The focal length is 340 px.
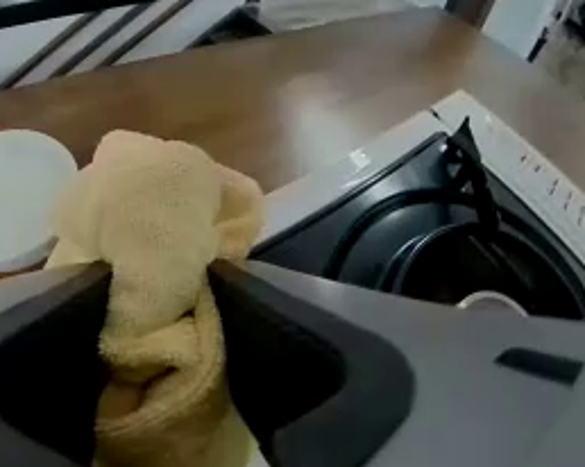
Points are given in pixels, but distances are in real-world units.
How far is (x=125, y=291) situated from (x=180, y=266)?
0.016 metres

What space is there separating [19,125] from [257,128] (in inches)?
9.12

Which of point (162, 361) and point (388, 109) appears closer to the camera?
point (162, 361)

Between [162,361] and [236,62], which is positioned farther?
[236,62]

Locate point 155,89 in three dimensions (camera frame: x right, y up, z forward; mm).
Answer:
(-136, 143, 310)

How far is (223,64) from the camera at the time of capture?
1.203 ft

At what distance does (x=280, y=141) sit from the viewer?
12.89 inches

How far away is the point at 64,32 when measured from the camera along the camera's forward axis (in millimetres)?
1369

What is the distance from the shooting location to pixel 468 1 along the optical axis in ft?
3.793

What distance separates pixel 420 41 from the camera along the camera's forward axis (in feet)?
1.845

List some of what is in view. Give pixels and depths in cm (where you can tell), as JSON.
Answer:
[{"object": "cloth", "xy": [157, 221], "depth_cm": 9.0}, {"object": "stove", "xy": [431, 221]}]

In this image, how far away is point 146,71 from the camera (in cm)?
32.0

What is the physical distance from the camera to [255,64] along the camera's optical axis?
38.4 cm

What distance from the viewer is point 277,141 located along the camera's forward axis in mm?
326

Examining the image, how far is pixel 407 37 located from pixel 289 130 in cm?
38.1

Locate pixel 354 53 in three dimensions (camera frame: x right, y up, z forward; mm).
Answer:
(104, 248, 469)

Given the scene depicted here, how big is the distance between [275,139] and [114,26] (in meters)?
1.930
